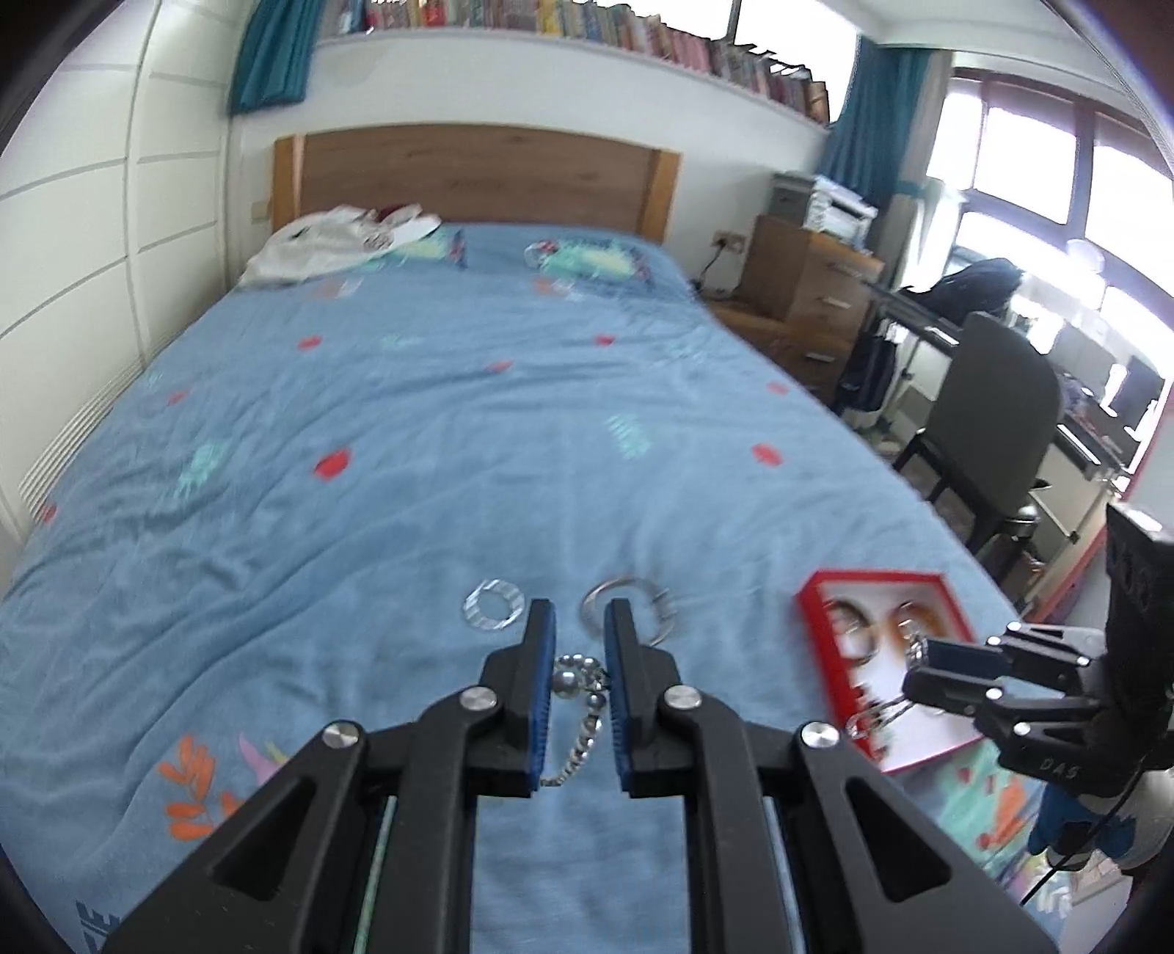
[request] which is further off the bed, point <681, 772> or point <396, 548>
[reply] point <681, 772>
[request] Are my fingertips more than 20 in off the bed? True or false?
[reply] False
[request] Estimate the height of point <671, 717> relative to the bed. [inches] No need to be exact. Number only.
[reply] 8
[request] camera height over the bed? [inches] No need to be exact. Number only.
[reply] 11
